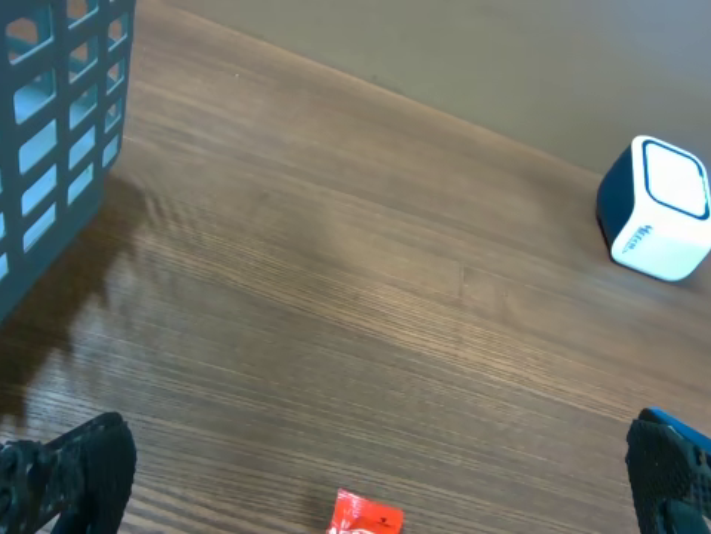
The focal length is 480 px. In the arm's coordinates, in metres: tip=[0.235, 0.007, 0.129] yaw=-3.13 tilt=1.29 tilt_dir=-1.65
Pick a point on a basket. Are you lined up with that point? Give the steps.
Basket: pixel (11, 149)
Going straight down, the gripper lands: below the image
Offset right in the image ≈ -0.128 m
Offset up in the image ≈ 0.105 m
Image right, in the arm's axes = (cos(yaw), sin(yaw)) = (cos(-3.13), sin(-3.13)) = (-1.000, -0.012)
Image up, in the arm's axes = (-sin(yaw), cos(yaw)) = (0.012, -1.000)
Move = offset right × image right + offset up × image up = -0.128 × (-1.000, -0.012) + 0.105 × (0.012, -1.000) = (0.129, -0.103) m
New position = tip + move = (0.235, 0.007) + (0.129, -0.103) = (0.364, -0.096) m
Length of the move = √(0.129² + (-0.103)²) = 0.165 m
Lined up (within 0.02 m)? 0.165 ≥ 0.02, so no
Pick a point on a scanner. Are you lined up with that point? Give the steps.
Scanner: pixel (656, 208)
Going straight down, the gripper lands: below the image
Offset right in the image ≈ 0.292 m
Offset up in the image ≈ 0.315 m
Image right, in the arm's axes = (cos(yaw), sin(yaw)) = (cos(-3.13), sin(-3.13)) = (-1.000, -0.012)
Image up, in the arm's axes = (-sin(yaw), cos(yaw)) = (0.012, -1.000)
Move = offset right × image right + offset up × image up = 0.292 × (-1.000, -0.012) + 0.315 × (0.012, -1.000) = (-0.288, -0.319) m
New position = tip + move = (0.235, 0.007) + (-0.288, -0.319) = (-0.053, -0.312) m
Length of the move = √((-0.288)² + (-0.319)²) = 0.430 m
Lined up (within 0.02 m)? 0.430 ≥ 0.02, so no
